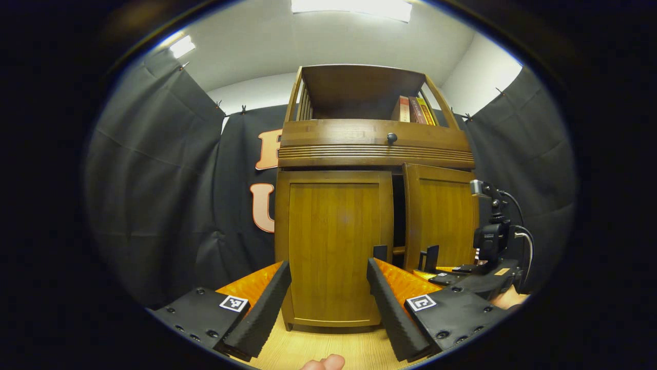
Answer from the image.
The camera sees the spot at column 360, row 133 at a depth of 0.398 m.
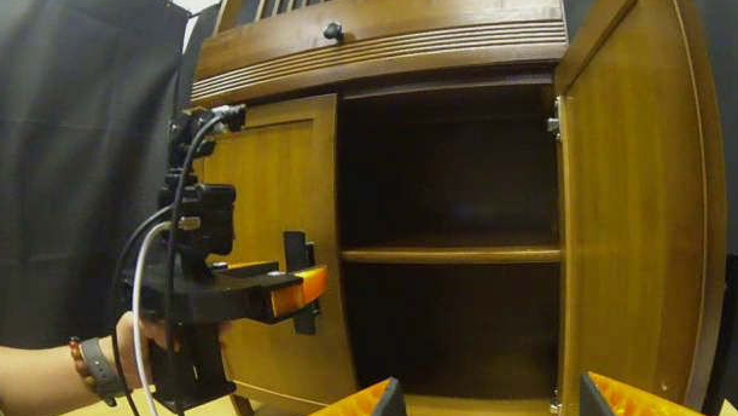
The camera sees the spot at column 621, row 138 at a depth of 0.185 m.
